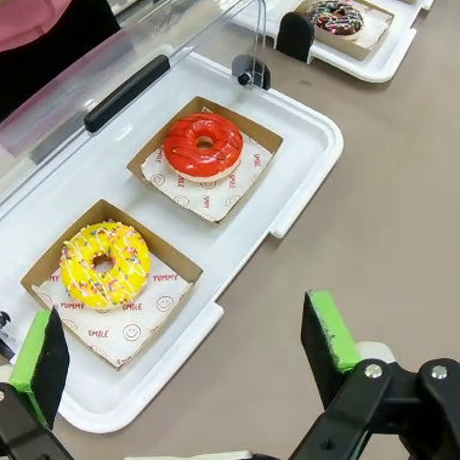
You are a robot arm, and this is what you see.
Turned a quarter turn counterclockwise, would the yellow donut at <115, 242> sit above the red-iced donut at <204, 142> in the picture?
No.
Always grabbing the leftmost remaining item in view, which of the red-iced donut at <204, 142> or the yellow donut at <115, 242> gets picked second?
The red-iced donut.
